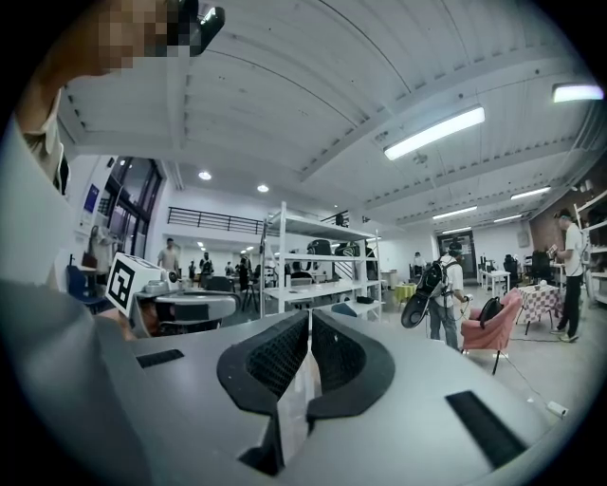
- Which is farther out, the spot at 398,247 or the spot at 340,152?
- the spot at 398,247
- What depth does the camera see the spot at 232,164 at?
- 6.3 feet
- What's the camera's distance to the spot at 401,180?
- 8.0 feet
